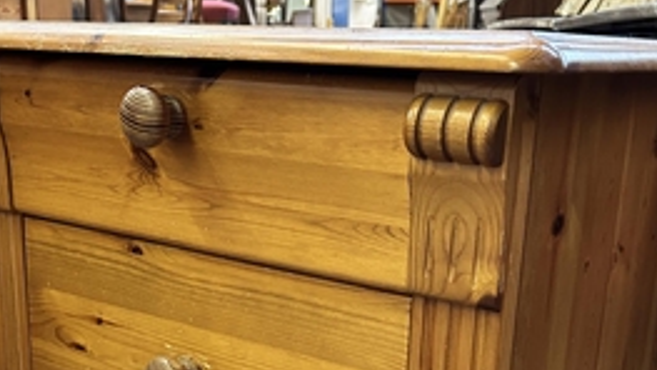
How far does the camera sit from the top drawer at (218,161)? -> 948 mm
